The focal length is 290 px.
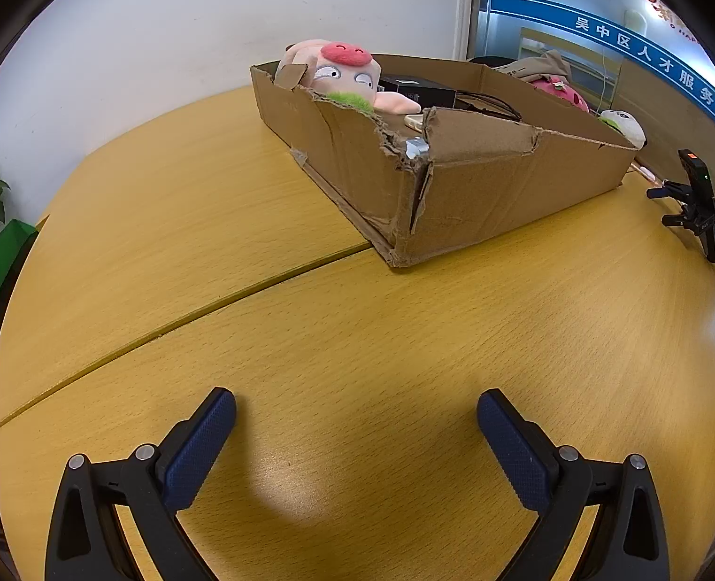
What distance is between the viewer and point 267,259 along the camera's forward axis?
0.15 metres

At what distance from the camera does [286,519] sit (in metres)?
0.08

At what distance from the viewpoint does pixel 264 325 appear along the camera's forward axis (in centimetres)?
12.7

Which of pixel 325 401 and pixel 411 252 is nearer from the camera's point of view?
pixel 325 401

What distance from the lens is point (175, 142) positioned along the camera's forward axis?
12.30 inches

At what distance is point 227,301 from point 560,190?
0.23 metres

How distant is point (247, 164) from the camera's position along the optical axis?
0.23m

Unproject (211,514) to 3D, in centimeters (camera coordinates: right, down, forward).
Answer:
(-5.5, 8.3, 7.3)

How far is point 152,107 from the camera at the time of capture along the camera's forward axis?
0.53 m

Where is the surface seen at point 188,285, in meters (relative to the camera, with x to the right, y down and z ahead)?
(-0.095, -0.004, 0.142)

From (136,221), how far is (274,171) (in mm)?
127

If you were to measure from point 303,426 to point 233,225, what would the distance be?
13.5 cm

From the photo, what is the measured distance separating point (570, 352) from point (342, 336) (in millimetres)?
119

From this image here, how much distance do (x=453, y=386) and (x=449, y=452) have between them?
0.092 feet

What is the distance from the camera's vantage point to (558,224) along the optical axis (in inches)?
7.43

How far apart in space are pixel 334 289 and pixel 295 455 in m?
0.08

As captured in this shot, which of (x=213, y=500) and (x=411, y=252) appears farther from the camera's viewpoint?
(x=411, y=252)

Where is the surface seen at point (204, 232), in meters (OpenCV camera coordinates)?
(-0.101, -0.040, 0.170)

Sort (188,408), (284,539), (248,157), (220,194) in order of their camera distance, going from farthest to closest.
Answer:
1. (248,157)
2. (220,194)
3. (188,408)
4. (284,539)

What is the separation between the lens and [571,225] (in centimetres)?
19.1

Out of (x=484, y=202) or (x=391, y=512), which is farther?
(x=484, y=202)

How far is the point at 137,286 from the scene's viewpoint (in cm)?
14.1

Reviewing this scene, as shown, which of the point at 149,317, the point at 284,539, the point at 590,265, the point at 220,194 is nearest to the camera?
the point at 284,539
